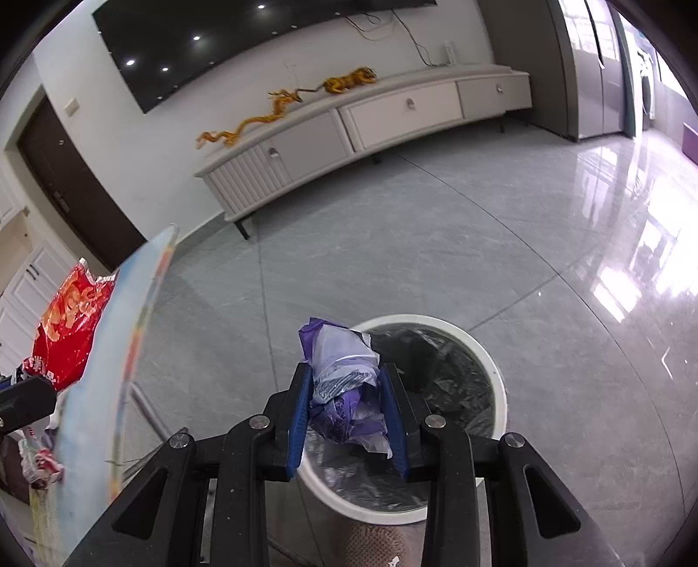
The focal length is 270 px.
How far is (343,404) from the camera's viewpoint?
0.101 m

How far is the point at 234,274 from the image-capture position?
3.366 feet

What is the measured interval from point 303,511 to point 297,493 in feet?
0.148

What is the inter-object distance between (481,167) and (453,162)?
0.441 feet

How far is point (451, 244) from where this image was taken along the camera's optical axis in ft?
2.398

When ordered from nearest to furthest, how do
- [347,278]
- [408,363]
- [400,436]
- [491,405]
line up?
[400,436] < [491,405] < [408,363] < [347,278]

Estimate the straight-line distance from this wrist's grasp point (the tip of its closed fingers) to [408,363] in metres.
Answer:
0.226

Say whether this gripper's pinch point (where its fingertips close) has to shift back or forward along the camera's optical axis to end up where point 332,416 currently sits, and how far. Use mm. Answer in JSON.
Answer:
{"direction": "back", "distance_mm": 28}

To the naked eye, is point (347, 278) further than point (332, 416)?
Yes

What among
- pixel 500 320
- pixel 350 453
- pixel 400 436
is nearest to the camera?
pixel 400 436

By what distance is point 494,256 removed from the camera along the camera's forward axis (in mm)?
651

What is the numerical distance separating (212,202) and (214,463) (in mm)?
1499

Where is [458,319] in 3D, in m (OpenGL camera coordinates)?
(0.265, -0.036, -0.586)

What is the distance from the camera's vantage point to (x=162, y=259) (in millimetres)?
244

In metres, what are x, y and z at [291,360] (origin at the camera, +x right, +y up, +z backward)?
(-0.138, -0.146, -0.680)

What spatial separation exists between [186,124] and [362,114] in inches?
33.04

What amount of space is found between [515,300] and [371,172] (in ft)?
2.953

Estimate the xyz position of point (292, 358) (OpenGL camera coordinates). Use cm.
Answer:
(-13.7, -14.1, -68.3)

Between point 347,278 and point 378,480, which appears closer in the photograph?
point 378,480

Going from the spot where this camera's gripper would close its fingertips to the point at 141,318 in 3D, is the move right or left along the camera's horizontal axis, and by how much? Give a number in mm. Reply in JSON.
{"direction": "left", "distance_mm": 183}

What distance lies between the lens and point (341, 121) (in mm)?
912

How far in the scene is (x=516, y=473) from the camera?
2.00 inches

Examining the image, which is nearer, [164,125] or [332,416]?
[332,416]

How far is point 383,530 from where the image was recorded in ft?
1.081

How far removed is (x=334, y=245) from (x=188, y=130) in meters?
0.968

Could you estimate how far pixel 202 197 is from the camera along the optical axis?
1218 mm

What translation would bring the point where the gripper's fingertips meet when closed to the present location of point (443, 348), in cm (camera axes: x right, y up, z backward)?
(11.6, -1.5, -17.0)
